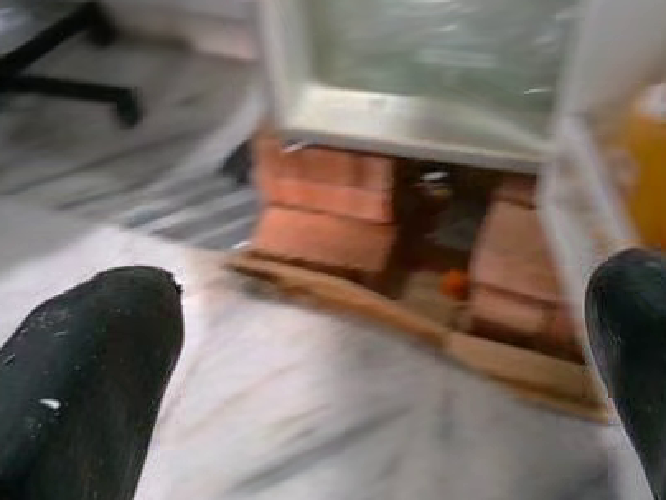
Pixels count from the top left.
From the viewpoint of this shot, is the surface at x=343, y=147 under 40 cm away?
no
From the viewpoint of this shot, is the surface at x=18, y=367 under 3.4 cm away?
no
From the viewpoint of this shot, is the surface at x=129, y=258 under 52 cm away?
no
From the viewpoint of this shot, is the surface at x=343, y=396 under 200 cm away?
yes
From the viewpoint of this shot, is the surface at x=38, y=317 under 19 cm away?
yes
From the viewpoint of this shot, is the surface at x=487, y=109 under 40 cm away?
no
